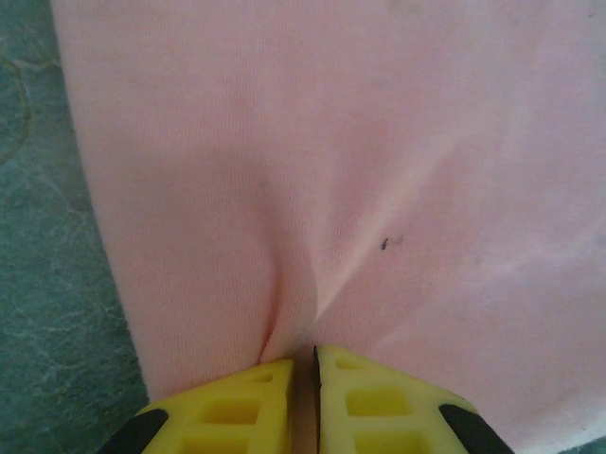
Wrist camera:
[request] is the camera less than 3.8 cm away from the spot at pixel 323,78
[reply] Nope.
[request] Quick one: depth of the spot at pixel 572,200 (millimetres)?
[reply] 115 mm.
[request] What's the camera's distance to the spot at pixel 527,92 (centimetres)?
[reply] 10.8 cm.
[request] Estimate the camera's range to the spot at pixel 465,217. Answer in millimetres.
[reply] 102 mm.
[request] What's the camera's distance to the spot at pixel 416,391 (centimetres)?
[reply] 6.9 cm.
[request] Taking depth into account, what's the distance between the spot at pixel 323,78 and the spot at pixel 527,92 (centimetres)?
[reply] 6.3 cm.
